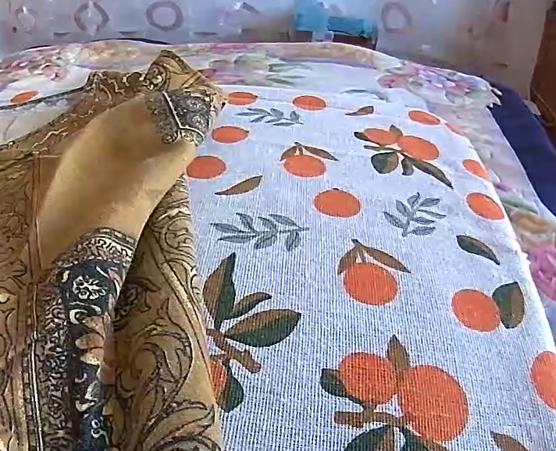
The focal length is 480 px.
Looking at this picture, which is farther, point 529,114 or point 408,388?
point 529,114

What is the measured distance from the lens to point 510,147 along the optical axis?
2.895 ft

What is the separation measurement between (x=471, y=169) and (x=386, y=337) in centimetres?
13.5

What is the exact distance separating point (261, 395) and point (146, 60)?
116.6 centimetres

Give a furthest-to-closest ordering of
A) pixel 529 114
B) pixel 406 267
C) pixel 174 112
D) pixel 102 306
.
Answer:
pixel 529 114
pixel 174 112
pixel 406 267
pixel 102 306

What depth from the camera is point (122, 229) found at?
16.4cm

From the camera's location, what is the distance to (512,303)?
0.174 m

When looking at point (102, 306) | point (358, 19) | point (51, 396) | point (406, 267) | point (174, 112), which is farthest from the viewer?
point (358, 19)

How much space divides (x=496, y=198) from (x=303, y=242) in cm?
11.2

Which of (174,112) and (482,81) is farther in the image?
(482,81)

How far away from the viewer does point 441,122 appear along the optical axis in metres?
0.293

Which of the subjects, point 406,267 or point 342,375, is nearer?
point 342,375

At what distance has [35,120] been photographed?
0.263m

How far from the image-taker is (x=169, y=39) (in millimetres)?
1817

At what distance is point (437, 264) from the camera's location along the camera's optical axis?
18.8cm

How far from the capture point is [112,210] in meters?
0.171

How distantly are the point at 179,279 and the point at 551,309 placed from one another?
0.529m

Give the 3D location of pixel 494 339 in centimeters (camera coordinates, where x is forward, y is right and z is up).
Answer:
(16.0, 7.8, -3.7)

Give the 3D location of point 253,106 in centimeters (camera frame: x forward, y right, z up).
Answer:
(28.8, -1.4, 7.2)

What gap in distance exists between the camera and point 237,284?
172 mm

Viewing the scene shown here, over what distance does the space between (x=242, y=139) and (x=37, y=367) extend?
0.164 m

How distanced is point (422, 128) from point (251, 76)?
818mm

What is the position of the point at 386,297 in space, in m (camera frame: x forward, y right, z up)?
(0.172, 0.039, -0.025)
